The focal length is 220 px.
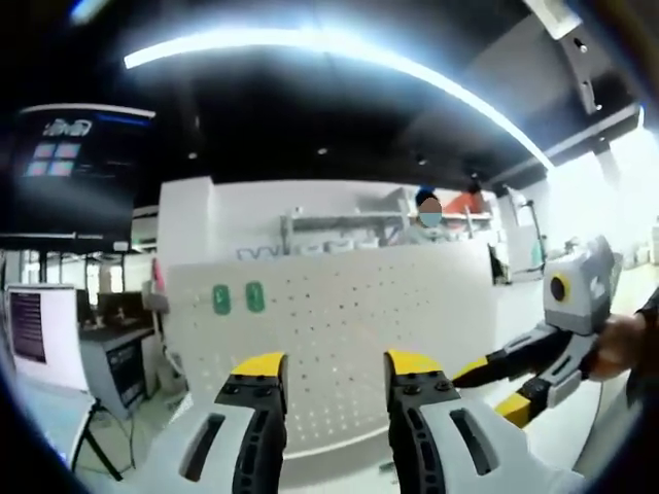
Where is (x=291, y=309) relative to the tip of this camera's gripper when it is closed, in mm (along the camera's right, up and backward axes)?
(-58, -35, -191)

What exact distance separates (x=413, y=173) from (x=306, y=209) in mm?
1803

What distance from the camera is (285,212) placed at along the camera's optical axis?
109.39 inches

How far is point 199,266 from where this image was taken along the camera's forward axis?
0.281m

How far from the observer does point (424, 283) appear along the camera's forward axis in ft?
1.316

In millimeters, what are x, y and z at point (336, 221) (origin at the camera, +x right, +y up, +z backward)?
(43, 353, -2565)

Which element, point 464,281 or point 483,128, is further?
point 483,128

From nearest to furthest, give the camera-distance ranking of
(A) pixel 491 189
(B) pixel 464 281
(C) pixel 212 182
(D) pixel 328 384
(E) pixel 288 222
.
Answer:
(D) pixel 328 384
(B) pixel 464 281
(E) pixel 288 222
(C) pixel 212 182
(A) pixel 491 189

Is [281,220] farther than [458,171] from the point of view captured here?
No

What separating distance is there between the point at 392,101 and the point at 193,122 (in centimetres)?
215.3

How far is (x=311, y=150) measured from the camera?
2.481 meters

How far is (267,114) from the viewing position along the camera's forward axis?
187.5 centimetres

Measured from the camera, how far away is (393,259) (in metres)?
0.386

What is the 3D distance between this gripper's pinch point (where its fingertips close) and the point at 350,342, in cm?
23.4

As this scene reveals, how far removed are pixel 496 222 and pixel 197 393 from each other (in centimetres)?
536.1

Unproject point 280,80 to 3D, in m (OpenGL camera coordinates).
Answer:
(-0.479, 1.578, -1.524)

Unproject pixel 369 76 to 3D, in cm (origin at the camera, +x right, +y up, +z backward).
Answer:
(35.5, 170.0, -160.2)

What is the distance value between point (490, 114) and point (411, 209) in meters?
1.733

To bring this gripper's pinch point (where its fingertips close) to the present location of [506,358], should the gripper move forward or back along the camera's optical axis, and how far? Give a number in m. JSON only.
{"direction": "forward", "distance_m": 0.019}

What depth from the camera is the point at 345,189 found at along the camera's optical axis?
307.0 centimetres

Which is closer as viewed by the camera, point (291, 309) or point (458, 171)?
point (291, 309)

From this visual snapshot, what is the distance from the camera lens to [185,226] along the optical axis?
2215 mm

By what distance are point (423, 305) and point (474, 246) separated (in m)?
0.234

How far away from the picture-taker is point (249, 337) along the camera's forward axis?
289mm

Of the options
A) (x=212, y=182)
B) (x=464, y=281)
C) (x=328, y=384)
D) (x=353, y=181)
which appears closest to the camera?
(x=328, y=384)

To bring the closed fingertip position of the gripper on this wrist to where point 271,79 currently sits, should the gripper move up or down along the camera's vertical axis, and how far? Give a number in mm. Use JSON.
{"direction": "up", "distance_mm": 1627}

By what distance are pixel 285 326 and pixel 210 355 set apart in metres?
0.128
